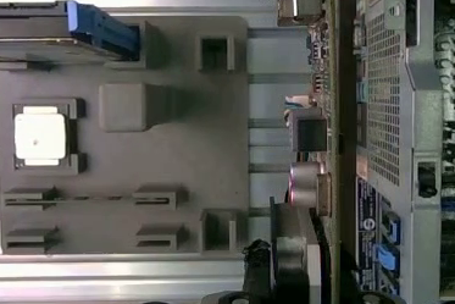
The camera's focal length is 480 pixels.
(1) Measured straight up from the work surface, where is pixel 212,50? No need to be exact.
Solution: About 4 centimetres
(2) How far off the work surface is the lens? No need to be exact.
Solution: About 43 centimetres
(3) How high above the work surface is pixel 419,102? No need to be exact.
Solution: About 17 centimetres
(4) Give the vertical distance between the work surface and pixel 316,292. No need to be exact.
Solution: About 32 centimetres
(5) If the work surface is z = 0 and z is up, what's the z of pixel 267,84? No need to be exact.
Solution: About 0 centimetres
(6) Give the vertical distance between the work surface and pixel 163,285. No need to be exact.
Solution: About 0 centimetres
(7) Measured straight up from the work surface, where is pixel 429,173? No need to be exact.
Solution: About 17 centimetres
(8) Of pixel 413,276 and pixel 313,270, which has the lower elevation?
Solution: Pixel 413,276
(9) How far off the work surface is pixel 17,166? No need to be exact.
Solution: About 2 centimetres
